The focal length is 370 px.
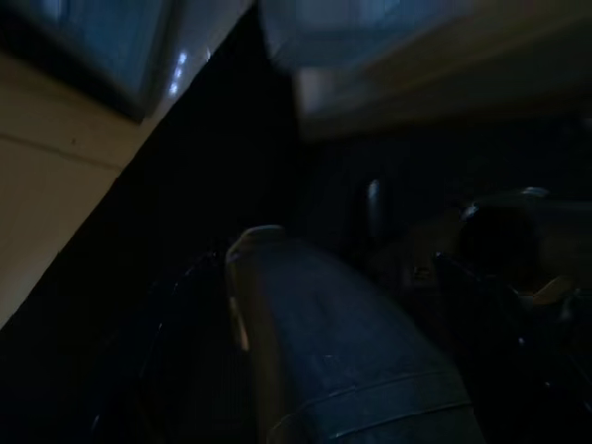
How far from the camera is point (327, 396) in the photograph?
10.5 centimetres

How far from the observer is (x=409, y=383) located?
0.10 metres

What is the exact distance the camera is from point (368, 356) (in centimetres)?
11.7

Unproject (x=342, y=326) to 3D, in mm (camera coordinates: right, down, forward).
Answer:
(16, 37, 133)

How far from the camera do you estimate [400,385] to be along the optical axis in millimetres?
100

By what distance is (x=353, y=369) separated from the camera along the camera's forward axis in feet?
0.37

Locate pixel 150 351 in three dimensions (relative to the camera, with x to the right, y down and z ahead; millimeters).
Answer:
(-27, 23, 67)

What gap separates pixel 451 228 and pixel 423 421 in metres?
0.37

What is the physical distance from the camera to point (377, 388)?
0.343ft

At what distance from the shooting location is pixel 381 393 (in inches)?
3.92

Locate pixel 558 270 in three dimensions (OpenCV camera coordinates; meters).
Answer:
(0.222, 0.040, 0.311)

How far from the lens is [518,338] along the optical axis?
73 millimetres

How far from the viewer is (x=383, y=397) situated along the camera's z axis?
0.342 ft
